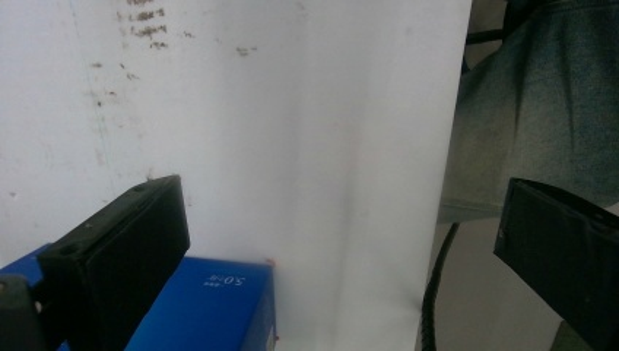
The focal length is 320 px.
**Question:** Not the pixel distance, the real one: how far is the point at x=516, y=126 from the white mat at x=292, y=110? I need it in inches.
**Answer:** I get 10.1 inches.

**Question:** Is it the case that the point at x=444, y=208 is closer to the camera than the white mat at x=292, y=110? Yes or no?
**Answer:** no

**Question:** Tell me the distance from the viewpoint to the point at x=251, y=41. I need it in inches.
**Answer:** About 9.4 inches from the camera.

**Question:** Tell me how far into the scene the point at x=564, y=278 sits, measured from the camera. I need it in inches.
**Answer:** Roughly 2.8 inches.

